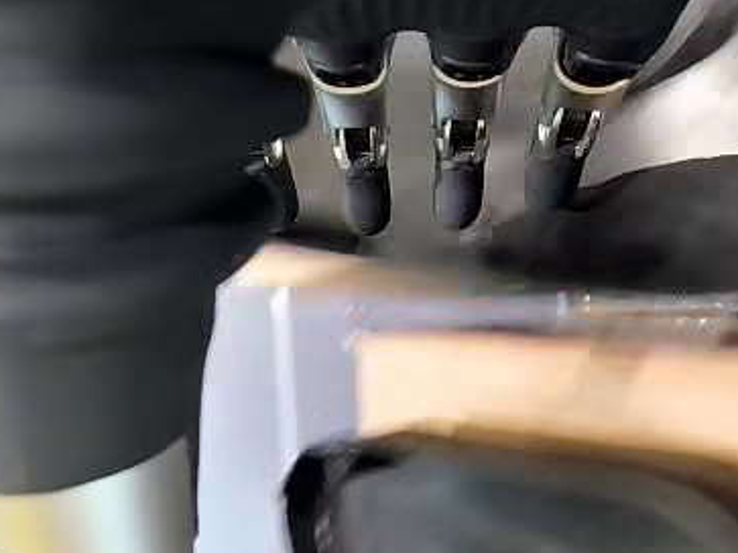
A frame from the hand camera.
Is the spot at (582, 31) more remote from the camera than the spot at (88, 507)?
Answer: Yep
How far do you reckon the spot at (214, 194) is from the spot at (582, 31)? Tell me briefly.
Answer: Just about 6.1 cm.
How far from the camera would you say the spot at (214, 194) is? Tell me briefly.
Answer: 6.4 cm.
Work out how far the spot at (82, 362) is from the camera's viewpoint. Tell me briefly.
Answer: About 6.3 cm from the camera.
